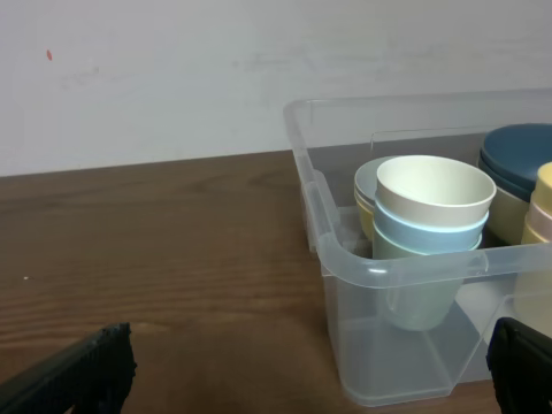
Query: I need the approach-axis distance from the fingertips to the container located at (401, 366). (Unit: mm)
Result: 93 mm.
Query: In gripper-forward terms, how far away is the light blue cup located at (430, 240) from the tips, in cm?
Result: 12.9 cm.
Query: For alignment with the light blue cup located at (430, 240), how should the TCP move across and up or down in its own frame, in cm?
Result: Right 8.0 cm, down 4.9 cm.
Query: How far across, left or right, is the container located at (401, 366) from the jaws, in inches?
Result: Right 2.4 in.
